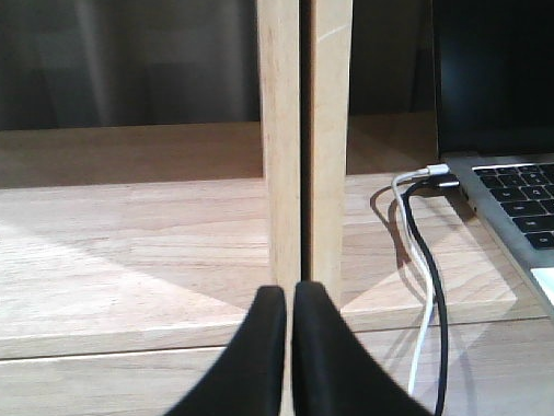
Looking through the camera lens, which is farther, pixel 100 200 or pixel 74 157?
pixel 74 157

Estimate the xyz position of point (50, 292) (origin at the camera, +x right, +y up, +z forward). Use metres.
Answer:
(-0.145, -0.054, 0.355)

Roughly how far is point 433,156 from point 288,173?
0.894 feet

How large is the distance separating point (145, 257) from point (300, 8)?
0.703 feet

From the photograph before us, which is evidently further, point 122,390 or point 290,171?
point 122,390

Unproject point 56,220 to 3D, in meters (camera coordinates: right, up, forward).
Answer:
(-0.171, -0.010, 0.426)

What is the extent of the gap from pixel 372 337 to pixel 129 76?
1.481 feet

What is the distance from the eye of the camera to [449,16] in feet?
1.50

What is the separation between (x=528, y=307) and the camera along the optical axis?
0.34 meters

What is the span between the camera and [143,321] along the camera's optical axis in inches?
13.03

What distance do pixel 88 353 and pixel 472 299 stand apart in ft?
0.78

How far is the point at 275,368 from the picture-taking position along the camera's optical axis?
0.279ft

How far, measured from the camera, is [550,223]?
0.39m

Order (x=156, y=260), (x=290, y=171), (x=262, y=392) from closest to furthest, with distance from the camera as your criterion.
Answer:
(x=262, y=392), (x=290, y=171), (x=156, y=260)

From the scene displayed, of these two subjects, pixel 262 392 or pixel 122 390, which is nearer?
pixel 262 392

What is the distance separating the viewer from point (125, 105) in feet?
2.19

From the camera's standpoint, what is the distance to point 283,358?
9.2 cm

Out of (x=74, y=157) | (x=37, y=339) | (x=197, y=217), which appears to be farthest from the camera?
(x=74, y=157)

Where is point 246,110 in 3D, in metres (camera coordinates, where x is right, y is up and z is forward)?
(-0.038, 0.124, 0.682)

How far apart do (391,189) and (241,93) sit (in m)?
0.29

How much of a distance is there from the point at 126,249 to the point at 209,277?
0.07m

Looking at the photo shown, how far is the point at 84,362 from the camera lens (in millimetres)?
337

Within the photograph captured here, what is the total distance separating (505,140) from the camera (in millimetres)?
479
